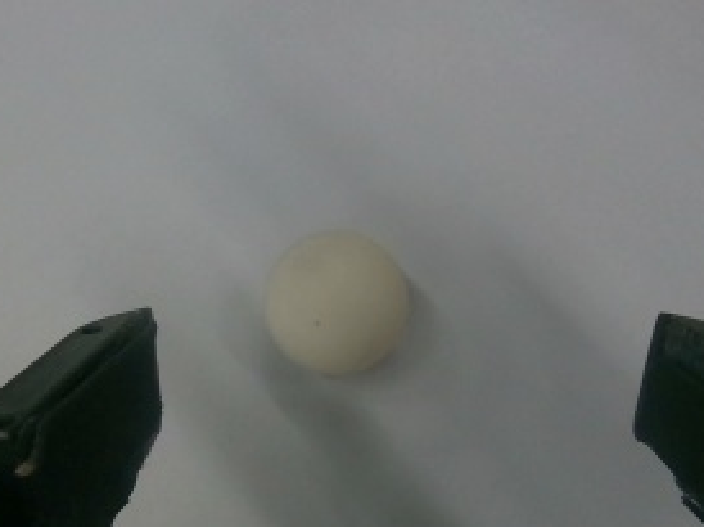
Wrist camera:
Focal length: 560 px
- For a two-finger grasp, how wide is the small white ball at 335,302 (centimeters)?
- About 3.8 cm.
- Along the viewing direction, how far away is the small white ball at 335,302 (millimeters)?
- It's 139 mm away.
